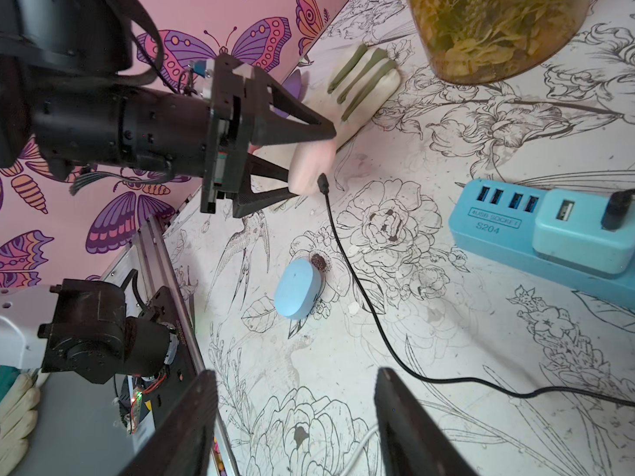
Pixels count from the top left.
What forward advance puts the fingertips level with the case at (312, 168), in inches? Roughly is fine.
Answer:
approximately 7 inches
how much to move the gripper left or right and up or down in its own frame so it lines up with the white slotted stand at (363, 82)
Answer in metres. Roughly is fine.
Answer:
right: 0.09 metres, up: 0.07 metres
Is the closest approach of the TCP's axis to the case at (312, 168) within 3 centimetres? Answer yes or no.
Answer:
yes
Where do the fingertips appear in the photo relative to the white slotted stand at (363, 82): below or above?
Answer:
below
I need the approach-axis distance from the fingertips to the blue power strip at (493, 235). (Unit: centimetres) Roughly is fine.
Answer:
approximately 13 centimetres
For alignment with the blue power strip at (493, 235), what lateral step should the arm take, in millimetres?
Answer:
right: 144 millimetres
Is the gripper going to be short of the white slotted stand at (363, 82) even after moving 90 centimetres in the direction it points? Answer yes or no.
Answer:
no
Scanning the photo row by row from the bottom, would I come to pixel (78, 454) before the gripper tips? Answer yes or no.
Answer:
yes
